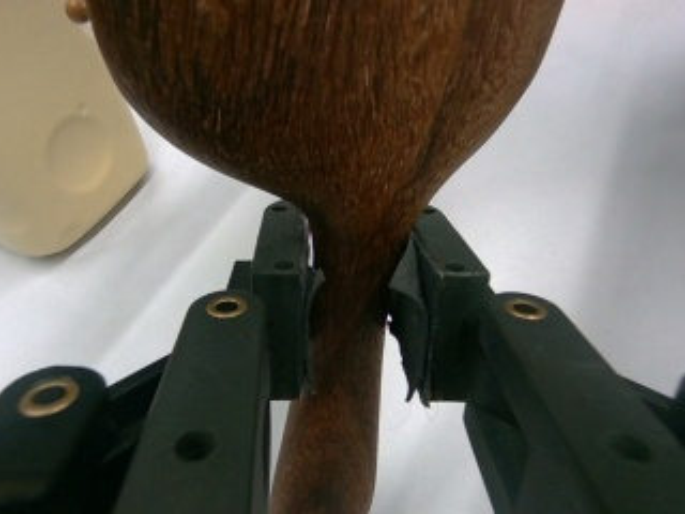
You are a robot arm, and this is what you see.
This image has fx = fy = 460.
1. What's the straight distance from the handle @ (x=341, y=354) over to the point at (x=90, y=350)?
5.4 inches
2. Estimate depth: the handle @ (x=341, y=354).
3.6 inches
3. Is it more than 10 inches from the camera to the point at (x=666, y=240)? (yes/no)
No
